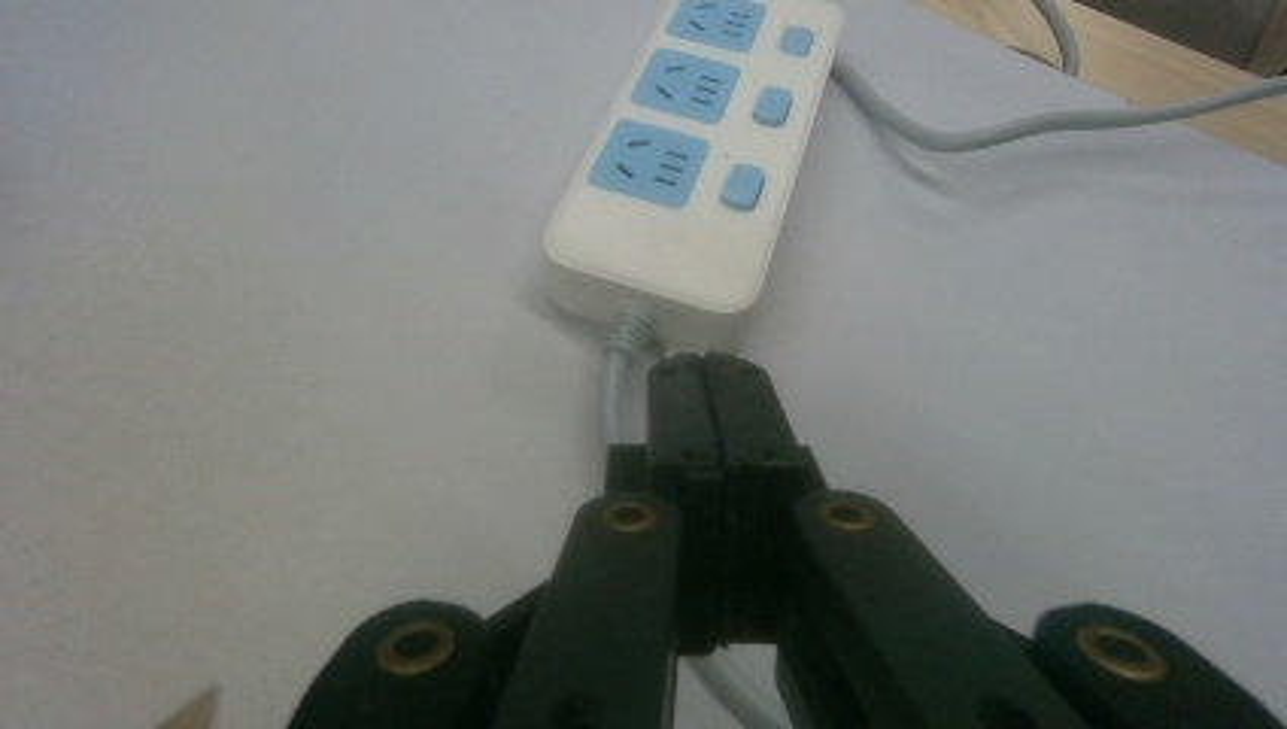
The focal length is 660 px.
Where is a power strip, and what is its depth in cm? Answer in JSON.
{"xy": [663, 229], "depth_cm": 21.1}
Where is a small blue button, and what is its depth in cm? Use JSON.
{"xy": [745, 183], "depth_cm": 22.0}
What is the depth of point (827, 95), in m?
0.29
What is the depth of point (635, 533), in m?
0.07
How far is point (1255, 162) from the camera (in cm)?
28.1
